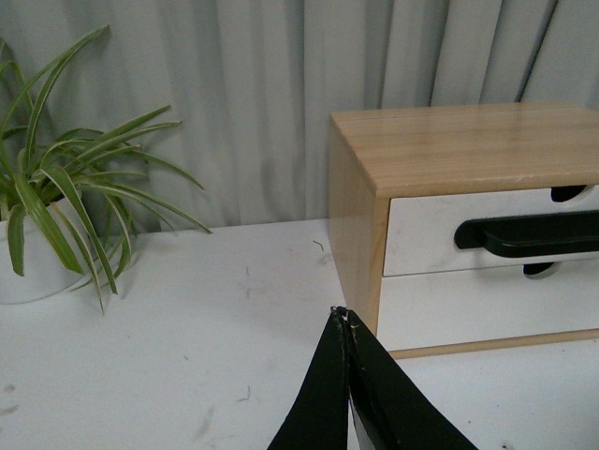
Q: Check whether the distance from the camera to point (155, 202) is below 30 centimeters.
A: no
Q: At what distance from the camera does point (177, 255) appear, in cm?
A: 59.4 centimeters
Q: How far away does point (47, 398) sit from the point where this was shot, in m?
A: 0.372 meters
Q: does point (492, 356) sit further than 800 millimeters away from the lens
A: no
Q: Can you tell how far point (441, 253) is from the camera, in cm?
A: 33.5 centimeters
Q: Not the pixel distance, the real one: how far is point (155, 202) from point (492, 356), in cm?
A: 50.5 centimeters
